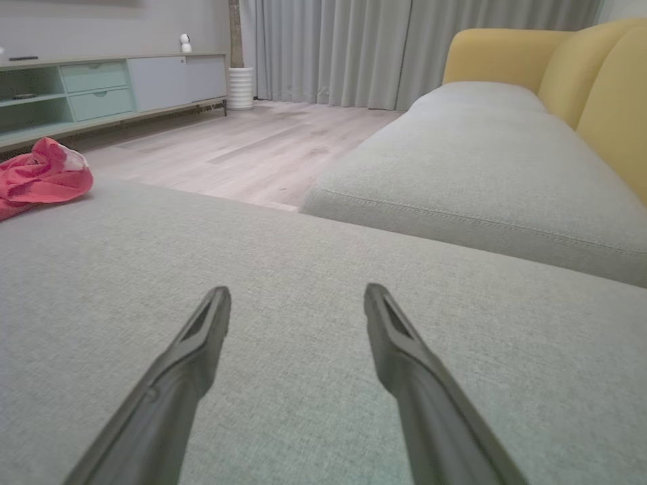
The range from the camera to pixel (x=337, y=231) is 36.2 cm.
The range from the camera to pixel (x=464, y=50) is 246.2 cm.
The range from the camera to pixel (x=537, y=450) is 15.2 cm.
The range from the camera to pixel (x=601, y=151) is 93.7 cm.
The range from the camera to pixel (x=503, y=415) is 16.6 cm.
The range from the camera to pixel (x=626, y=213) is 51.8 cm.
